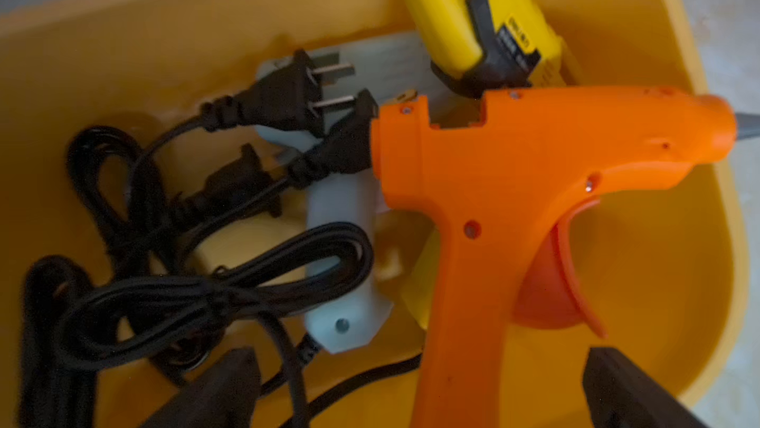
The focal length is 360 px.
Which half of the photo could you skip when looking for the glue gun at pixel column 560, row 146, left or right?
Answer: left
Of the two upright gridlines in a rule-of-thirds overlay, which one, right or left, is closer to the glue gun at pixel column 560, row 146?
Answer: right
